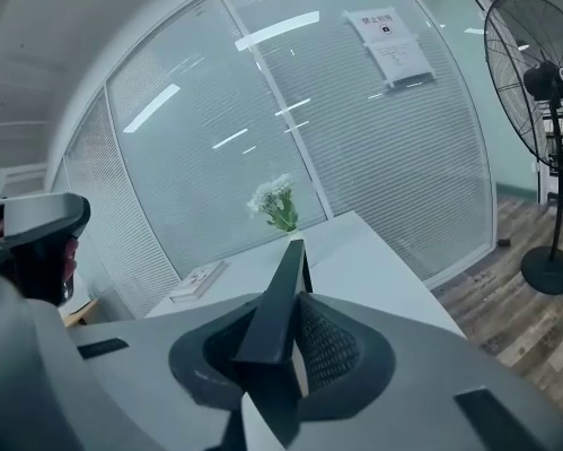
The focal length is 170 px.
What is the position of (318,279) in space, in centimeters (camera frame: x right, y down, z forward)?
(9.8, 14.5, 44.2)

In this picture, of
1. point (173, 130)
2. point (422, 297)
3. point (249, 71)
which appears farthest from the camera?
point (173, 130)

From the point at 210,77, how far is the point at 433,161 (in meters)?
1.253

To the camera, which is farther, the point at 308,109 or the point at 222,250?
the point at 222,250

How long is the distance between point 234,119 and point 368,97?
66.3 centimetres

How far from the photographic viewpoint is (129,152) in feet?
2.761

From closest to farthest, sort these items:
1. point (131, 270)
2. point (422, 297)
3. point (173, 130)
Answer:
point (422, 297) → point (173, 130) → point (131, 270)

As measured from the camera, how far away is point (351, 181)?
76.1 cm

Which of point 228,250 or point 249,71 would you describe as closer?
point 249,71

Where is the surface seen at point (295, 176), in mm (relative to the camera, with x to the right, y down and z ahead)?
(65, -231, 787)

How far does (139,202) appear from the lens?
3.084 feet

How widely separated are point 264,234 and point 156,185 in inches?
28.88

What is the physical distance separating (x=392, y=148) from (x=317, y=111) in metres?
0.404

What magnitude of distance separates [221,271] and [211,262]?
0.817 ft

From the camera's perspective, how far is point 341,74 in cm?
59.8

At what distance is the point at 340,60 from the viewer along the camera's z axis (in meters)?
0.573

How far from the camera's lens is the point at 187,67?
2.114ft

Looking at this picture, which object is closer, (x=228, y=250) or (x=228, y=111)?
(x=228, y=111)

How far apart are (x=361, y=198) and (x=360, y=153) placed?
0.718 ft

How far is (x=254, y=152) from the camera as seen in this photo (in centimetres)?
76.9

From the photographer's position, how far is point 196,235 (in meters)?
0.955

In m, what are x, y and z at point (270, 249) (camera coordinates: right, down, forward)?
(-0.054, 0.113, 0.809)

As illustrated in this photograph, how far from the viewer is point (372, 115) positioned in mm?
646
